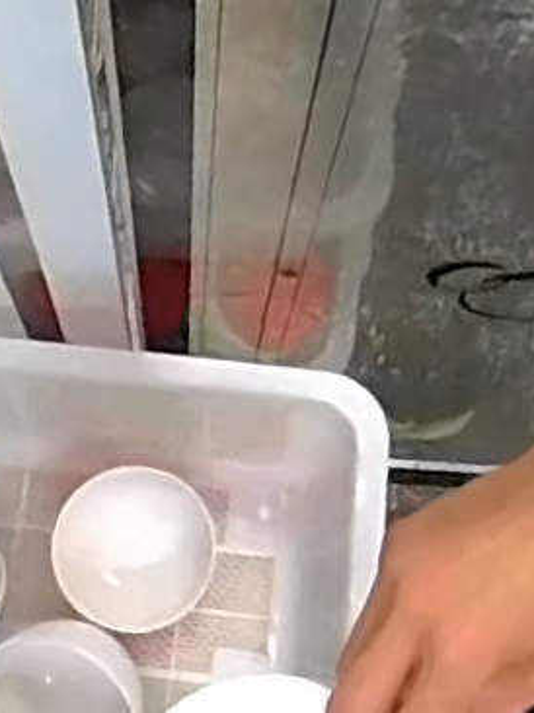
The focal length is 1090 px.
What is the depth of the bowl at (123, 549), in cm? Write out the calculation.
Edges: (133, 465), (133, 634)
Physical size ~ 13.0 cm
Size in the image = 634 - 465 = 169 px
Depth = focal length * physical size / size in the image = 1090 * 13.0 / 169 = 83.8 cm
